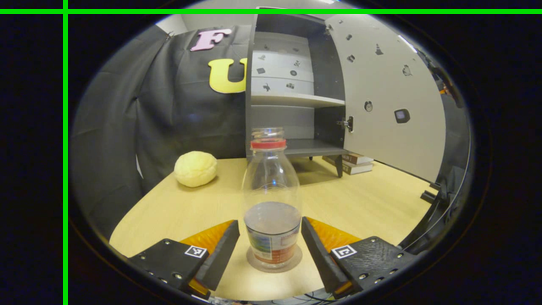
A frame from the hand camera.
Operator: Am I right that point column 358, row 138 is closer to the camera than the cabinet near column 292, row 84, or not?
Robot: Yes
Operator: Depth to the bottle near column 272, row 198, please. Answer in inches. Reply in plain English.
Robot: The image puts the bottle near column 272, row 198 at a depth of 4.4 inches.
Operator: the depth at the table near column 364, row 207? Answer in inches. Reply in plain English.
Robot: From the look of it, the table near column 364, row 207 is 12.2 inches from the camera.
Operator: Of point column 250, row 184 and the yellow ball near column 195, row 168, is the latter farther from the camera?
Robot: Yes
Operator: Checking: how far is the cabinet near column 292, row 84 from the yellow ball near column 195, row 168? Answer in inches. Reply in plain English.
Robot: The yellow ball near column 195, row 168 lies at a distance from the cabinet near column 292, row 84 of about 25.6 inches.
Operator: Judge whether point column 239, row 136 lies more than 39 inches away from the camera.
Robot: No
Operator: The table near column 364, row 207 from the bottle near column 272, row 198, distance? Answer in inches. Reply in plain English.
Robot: Between the table near column 364, row 207 and the bottle near column 272, row 198, the distance is 14.7 inches.
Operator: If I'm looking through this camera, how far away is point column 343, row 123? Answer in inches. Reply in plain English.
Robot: Seen from the camera, point column 343, row 123 lies at a depth of 17.9 inches.
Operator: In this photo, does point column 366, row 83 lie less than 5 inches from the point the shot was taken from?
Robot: No
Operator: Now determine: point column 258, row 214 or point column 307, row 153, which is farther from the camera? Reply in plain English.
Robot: In this photo, of point column 258, row 214 and point column 307, row 153, the more distant one is point column 307, row 153.
